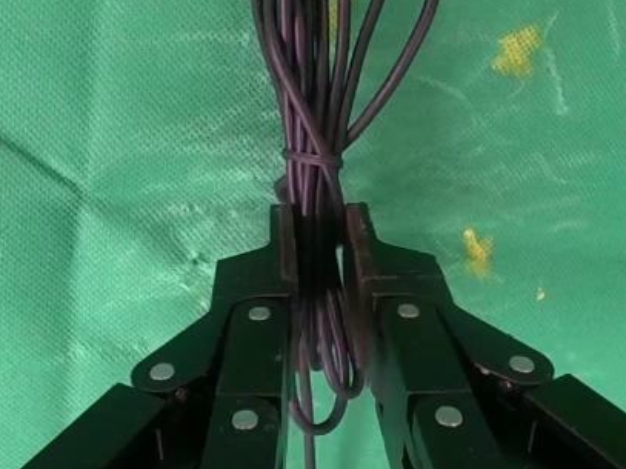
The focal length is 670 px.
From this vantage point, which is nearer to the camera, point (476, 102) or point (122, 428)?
point (122, 428)

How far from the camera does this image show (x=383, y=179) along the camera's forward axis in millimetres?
196

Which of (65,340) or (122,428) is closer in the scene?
(122,428)

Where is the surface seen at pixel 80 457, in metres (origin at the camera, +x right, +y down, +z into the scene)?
(-0.029, 0.028, 0.083)

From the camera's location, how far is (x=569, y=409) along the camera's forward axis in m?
0.094

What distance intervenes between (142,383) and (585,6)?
0.538 feet

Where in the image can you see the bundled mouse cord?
[322, 28]

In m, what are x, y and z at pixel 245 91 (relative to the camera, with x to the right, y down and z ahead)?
(-0.019, -0.039, 0.182)

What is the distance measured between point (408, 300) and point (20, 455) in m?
0.145

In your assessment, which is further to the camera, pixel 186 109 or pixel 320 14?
pixel 186 109

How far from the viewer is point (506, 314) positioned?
0.718ft

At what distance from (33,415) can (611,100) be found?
197mm

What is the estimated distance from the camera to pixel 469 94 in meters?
0.193

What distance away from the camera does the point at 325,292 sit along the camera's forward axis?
0.520 ft

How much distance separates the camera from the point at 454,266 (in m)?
0.210

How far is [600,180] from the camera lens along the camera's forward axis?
0.691ft

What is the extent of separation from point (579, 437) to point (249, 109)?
0.123m

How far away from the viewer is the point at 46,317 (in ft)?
0.623
